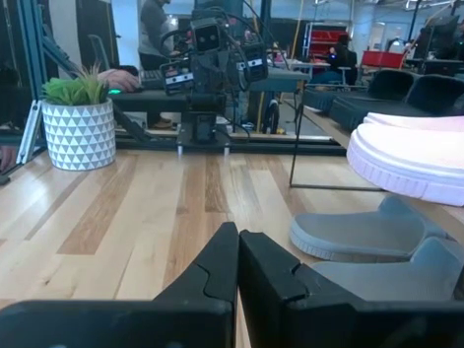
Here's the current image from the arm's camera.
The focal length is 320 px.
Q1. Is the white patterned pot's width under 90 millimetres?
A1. No

